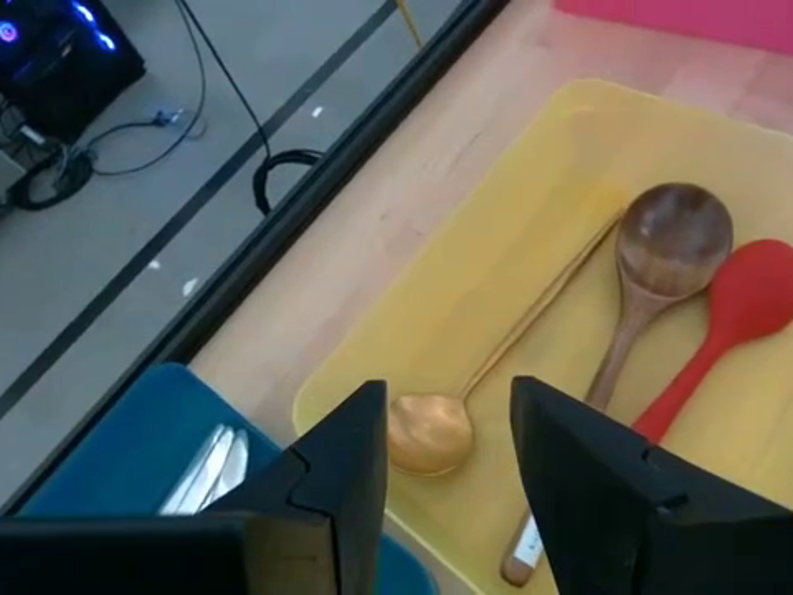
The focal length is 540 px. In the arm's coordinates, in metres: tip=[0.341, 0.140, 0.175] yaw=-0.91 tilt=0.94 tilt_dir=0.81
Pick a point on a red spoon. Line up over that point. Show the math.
Red spoon: pixel (759, 288)
Spot straight below the gripper: (491, 542)
Error right in the picture ≈ 0.146 m
Error up in the picture ≈ 0.108 m
Picture right, in the arm's axes = (cos(yaw), sin(yaw)) = (cos(-0.91), sin(-0.91)) = (0.614, -0.790)
Picture up, in the arm's axes = (-sin(yaw), cos(yaw)) = (0.790, 0.614)
Move = error right * picture right + error up * picture up = 0.146 * (0.614, -0.790) + 0.108 * (0.790, 0.614) = (0.175, -0.049) m
New position = tip + move = (0.341, 0.140) + (0.175, -0.049) = (0.516, 0.091) m
Distance to move = sqrt(0.175^2 + (-0.049)^2) = 0.182 m
Lined up already (within 0.02 m)? 0.182 >= 0.02, so no
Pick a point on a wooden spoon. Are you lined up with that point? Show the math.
Wooden spoon: pixel (428, 422)
Spot straight below the gripper: (491, 542)
Error right in the picture ≈ -0.025 m
Error up in the picture ≈ 0.054 m
Picture right, in the arm's axes = (cos(yaw), sin(yaw)) = (cos(-0.91), sin(-0.91)) = (0.614, -0.790)
Picture up, in the arm's axes = (-sin(yaw), cos(yaw)) = (0.790, 0.614)
Move = error right * picture right + error up * picture up = -0.025 * (0.614, -0.790) + 0.054 * (0.790, 0.614) = (0.027, 0.053) m
New position = tip + move = (0.341, 0.140) + (0.027, 0.053) = (0.368, 0.193) m
Distance to move = sqrt(0.027^2 + 0.053^2) = 0.059 m
Lined up (within 0.02 m)? 0.059 >= 0.02, so no
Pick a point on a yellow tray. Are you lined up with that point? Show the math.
Yellow tray: pixel (612, 141)
Spot straight below the gripper: (491, 542)
Error right in the picture ≈ 0.099 m
Error up in the picture ≈ 0.222 m
Picture right, in the arm's axes = (cos(yaw), sin(yaw)) = (cos(-0.91), sin(-0.91)) = (0.614, -0.790)
Picture up, in the arm's axes = (-sin(yaw), cos(yaw)) = (0.790, 0.614)
Move = error right * picture right + error up * picture up = 0.099 * (0.614, -0.790) + 0.222 * (0.790, 0.614) = (0.236, 0.058) m
New position = tip + move = (0.341, 0.140) + (0.236, 0.058) = (0.577, 0.198) m
Distance to move = sqrt(0.236^2 + 0.058^2) = 0.243 m
Lined up (within 0.02 m)? 0.243 >= 0.02, so no
